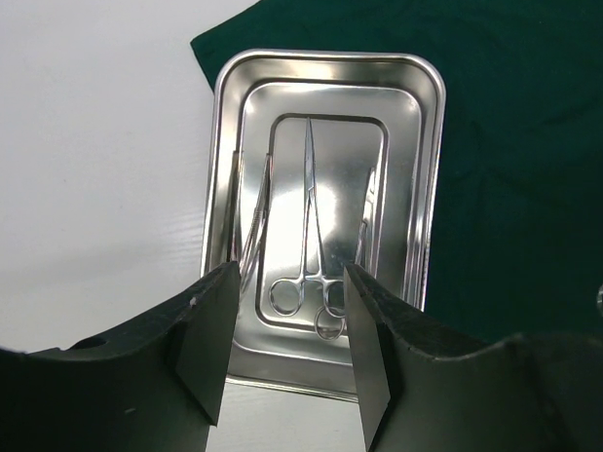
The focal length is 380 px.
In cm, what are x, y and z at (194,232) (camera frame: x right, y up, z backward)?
(-9.1, -0.5, -32.3)

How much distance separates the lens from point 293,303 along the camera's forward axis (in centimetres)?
31.1

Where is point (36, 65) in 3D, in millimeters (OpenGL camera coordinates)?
(-238, 144, -341)

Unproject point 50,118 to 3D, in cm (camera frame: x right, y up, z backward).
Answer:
(-22.5, 9.6, -34.0)

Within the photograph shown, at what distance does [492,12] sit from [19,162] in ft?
1.372

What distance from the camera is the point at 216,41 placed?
0.316m

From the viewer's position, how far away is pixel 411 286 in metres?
0.279

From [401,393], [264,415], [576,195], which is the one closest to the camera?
[401,393]

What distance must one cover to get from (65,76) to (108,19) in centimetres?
6.3

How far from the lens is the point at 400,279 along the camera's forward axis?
299 mm

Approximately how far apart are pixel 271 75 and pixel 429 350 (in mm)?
274

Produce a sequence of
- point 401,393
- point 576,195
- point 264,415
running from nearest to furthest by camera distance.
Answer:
point 401,393 < point 576,195 < point 264,415

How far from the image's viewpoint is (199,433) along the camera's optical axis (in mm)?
96

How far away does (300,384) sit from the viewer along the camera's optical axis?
27.4cm

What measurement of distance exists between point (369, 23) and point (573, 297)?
0.261 metres

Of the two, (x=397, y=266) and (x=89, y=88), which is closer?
(x=397, y=266)

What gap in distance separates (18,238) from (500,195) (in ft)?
1.368

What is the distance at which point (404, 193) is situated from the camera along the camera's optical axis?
298 millimetres

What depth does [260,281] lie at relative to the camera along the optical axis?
31.5 cm

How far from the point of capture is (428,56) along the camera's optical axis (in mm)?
292

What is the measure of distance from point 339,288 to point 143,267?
0.557 ft

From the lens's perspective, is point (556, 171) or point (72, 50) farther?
point (72, 50)

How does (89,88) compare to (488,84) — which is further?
(89,88)
